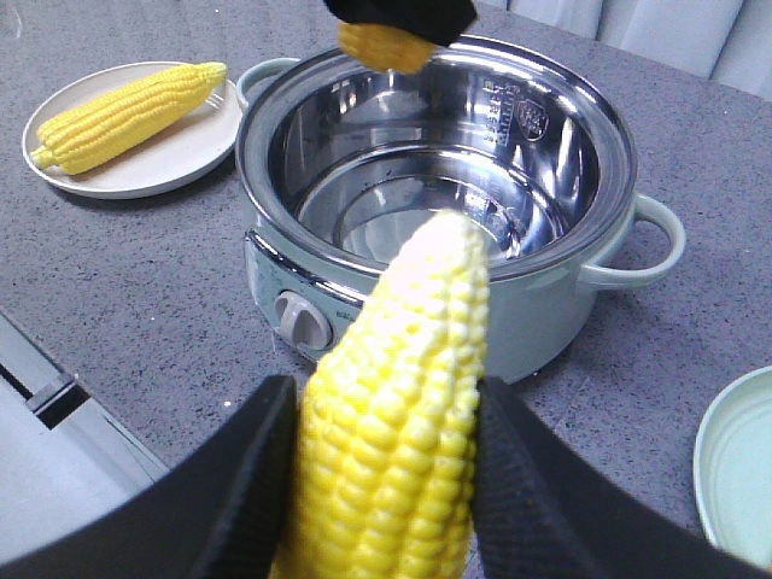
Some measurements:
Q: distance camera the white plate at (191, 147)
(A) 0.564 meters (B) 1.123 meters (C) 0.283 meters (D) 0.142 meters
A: A
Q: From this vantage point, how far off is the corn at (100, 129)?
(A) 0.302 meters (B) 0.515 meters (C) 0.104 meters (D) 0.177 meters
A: B
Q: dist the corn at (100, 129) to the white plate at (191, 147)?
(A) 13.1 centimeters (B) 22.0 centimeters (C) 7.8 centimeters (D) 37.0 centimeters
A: C
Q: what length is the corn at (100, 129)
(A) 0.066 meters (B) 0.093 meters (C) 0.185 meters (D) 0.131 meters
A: C
